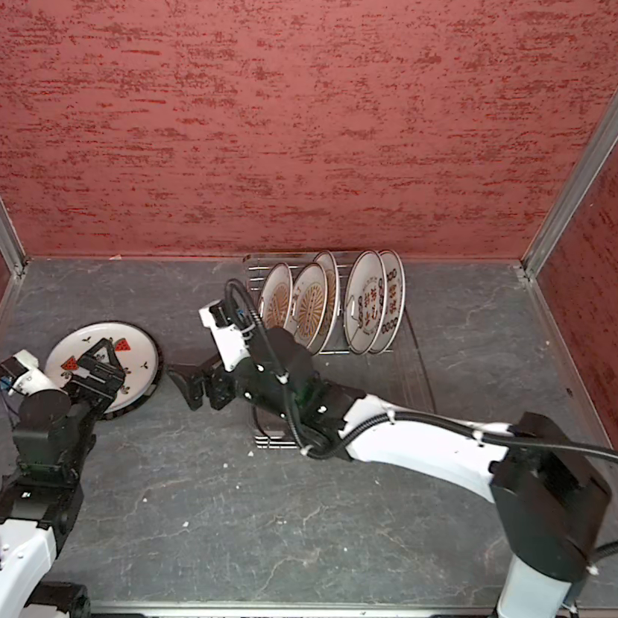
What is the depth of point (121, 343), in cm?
106.3
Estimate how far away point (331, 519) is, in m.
0.871
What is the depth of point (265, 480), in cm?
91.4
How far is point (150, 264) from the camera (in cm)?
124.8
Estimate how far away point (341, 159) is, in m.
1.068
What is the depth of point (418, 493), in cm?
90.0
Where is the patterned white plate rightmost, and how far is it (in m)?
(395, 285), 1.012 m
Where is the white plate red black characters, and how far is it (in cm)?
(366, 303), 105.8 cm
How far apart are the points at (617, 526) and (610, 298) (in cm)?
41.4
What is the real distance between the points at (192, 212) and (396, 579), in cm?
79.7
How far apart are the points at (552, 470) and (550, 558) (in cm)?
8.1
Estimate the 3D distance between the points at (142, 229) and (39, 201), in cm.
22.5
